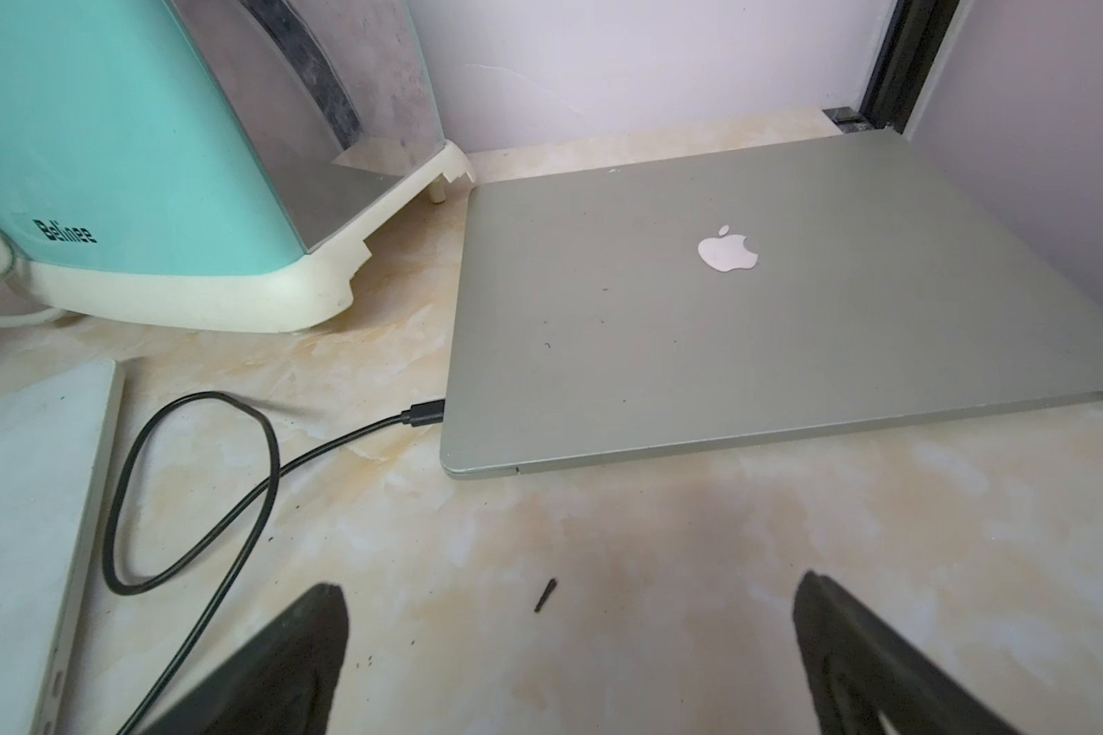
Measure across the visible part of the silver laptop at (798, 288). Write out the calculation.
Actual size: about 33.4 cm
Edge pixels: (454, 332), (1039, 258)
Size in pixels = sqrt((1039 - 454)^2 + (332 - 258)^2) = 590 px
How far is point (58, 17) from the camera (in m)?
0.163
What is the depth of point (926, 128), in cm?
37.6
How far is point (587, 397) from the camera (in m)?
0.225
